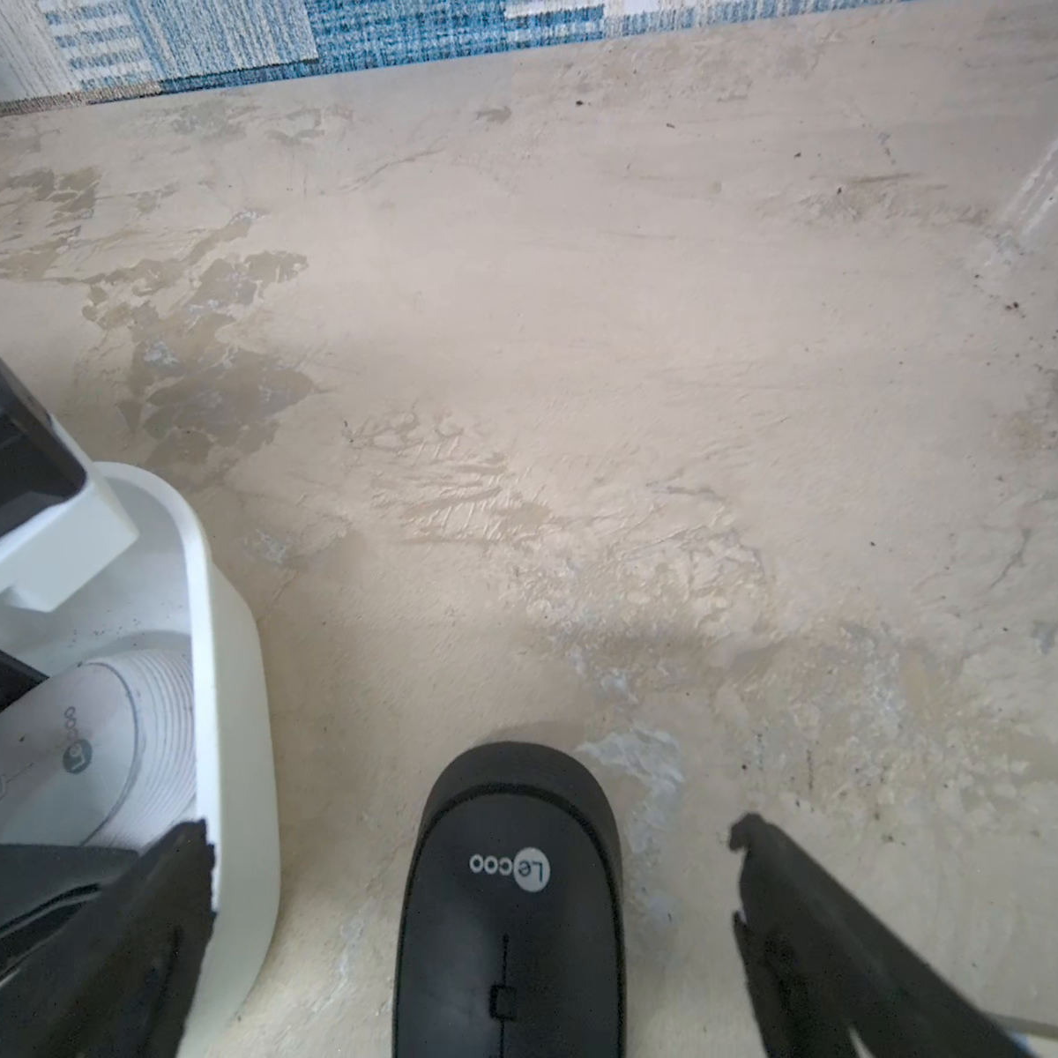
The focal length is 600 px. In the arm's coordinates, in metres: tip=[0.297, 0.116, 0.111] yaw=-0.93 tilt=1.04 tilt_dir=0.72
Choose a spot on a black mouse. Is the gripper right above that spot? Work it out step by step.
Black mouse: at (510, 964)
Spot straight below the gripper: (510, 891)
Offset right in the image ≈ -0.001 m
Offset up in the image ≈ -0.014 m
Image right, in the arm's axes = (cos(yaw), sin(yaw)) = (cos(-0.93), sin(-0.93)) = (0.598, -0.802)
Image up, in the arm's axes = (-sin(yaw), cos(yaw)) = (0.802, 0.598)
Move = offset right × image right + offset up × image up = -0.001 × (0.598, -0.802) + (-0.014) × (0.802, 0.598) = (-0.012, -0.008) m
New position = tip + move = (0.297, 0.116) + (-0.012, -0.008) = (0.285, 0.108) m
Length of the move = √((-0.012)² + (-0.008)²) = 0.014 m
Lined up (within 0.02 m)? 0.014 < 0.02, so yes
